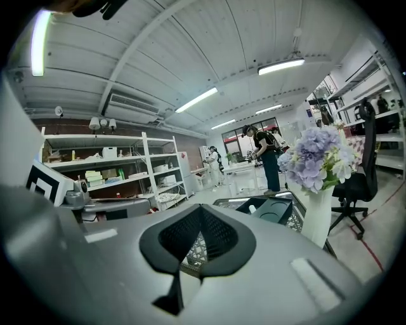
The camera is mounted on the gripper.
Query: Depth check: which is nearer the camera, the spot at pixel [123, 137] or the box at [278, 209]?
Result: The box at [278, 209].
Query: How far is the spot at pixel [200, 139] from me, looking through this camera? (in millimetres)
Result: Around 5938 millimetres.
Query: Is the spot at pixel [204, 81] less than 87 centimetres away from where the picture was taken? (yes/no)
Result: No.
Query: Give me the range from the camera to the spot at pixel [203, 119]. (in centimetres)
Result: Around 433.8 centimetres.
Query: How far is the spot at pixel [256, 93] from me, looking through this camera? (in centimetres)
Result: Around 285.7 centimetres.
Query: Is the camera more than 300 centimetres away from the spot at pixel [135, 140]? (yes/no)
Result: No.
